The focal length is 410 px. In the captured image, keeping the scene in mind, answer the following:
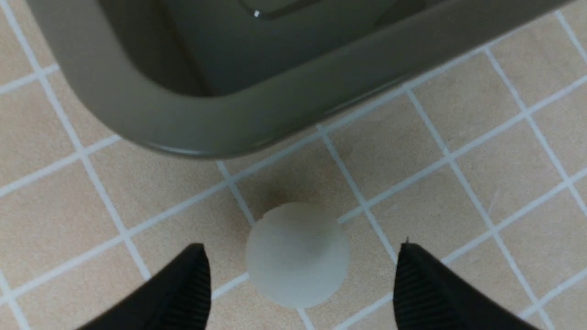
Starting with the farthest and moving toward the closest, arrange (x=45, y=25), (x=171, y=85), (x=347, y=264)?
1. (x=347, y=264)
2. (x=171, y=85)
3. (x=45, y=25)

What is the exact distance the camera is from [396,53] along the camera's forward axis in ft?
0.332

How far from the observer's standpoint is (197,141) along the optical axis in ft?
0.299

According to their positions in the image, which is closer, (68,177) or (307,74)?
(307,74)

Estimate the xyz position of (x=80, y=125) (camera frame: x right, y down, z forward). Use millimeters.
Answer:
(-91, -19, 177)

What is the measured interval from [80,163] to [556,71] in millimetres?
234

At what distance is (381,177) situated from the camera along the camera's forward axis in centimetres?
19.2

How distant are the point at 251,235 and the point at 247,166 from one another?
0.128 feet

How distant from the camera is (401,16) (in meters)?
0.204

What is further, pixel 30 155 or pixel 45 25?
pixel 30 155

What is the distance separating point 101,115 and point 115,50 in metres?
0.015

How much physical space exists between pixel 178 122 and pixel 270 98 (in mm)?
21

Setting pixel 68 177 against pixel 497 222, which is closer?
pixel 68 177

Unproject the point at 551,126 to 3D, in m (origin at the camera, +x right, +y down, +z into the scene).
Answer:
(0.128, -0.022, 0.209)

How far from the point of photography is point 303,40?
0.194m

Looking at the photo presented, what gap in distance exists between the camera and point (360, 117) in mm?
195

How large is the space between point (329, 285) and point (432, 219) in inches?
2.72

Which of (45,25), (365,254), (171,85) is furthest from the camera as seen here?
(365,254)

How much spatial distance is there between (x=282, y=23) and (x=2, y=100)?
4.93 inches

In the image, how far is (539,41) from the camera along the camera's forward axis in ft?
0.711

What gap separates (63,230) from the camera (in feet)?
0.554

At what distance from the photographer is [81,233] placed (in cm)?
17.0

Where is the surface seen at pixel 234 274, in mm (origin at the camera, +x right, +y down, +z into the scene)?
(-26, 44, 175)
